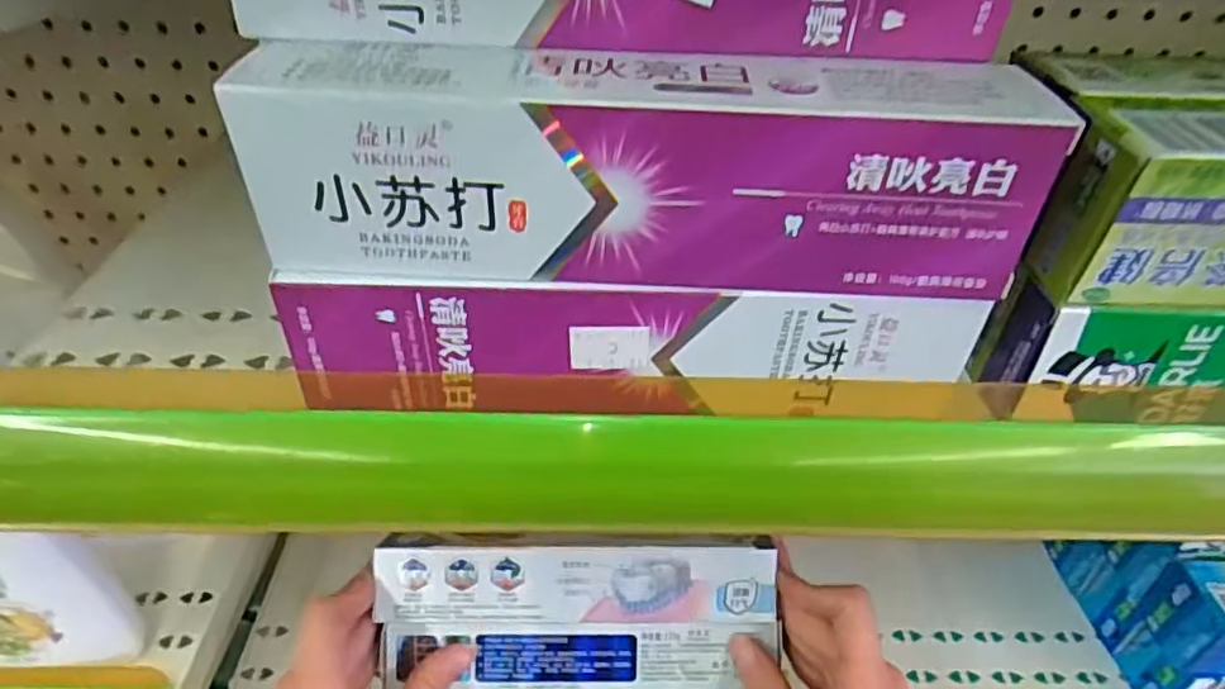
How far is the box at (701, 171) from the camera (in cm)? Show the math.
Endpoints: (220, 111), (1079, 138)
True size: about 22.9 cm
Size in pixels = sqrt((1079 - 220)^2 + (138 - 111)^2) = 859 px
Focal length: about 720 px
Depth = focal length * true size / size in pixels = 720 * 22.9 / 859 = 19.2 cm
